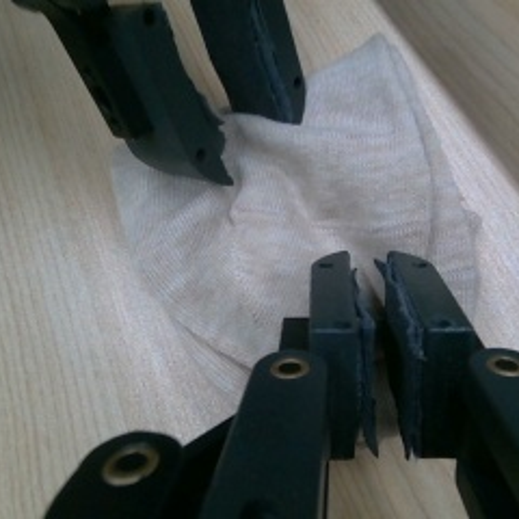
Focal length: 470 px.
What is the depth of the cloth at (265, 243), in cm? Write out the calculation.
Real size: about 8.8 cm
Edge pixels: (152, 292), (446, 166)
Size in pixels = sqrt((446 - 152)^2 + (292 - 166)^2) = 320 px
Distance from the camera = focal length * real size / size in pixels = 470 * 8.8 / 320 = 12.9 cm
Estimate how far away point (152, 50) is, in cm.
9.0
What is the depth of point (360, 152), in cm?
12.4
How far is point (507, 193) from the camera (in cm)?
13.2
